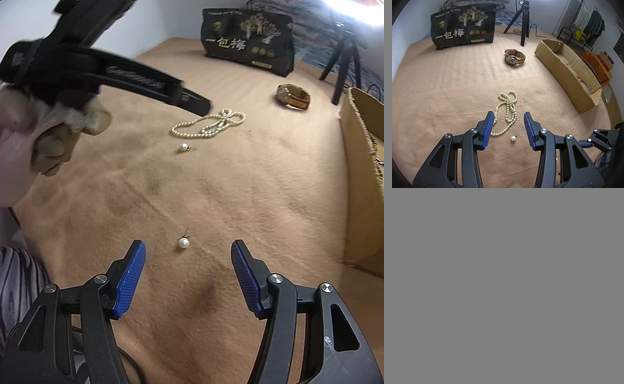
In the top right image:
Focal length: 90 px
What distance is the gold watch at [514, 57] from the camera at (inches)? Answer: Close to 8.7in.
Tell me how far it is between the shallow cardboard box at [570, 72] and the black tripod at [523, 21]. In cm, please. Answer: Around 25.4cm, point to point.
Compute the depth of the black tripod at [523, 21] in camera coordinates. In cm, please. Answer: The black tripod at [523, 21] sits about 26.2cm away.
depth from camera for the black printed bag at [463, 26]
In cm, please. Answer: That's 20.5cm.
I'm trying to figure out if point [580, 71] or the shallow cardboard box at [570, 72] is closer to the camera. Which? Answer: Pretty sure it's the shallow cardboard box at [570, 72].
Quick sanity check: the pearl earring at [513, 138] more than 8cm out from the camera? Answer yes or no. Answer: yes
